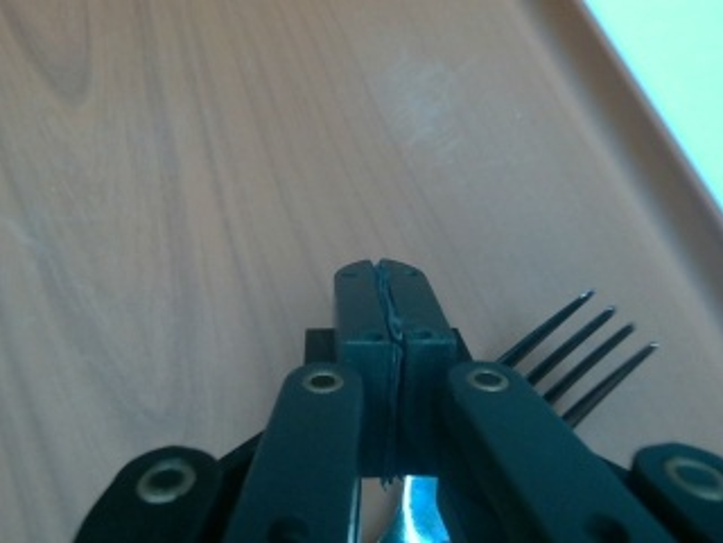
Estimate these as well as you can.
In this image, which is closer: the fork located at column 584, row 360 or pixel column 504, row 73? The fork located at column 584, row 360.
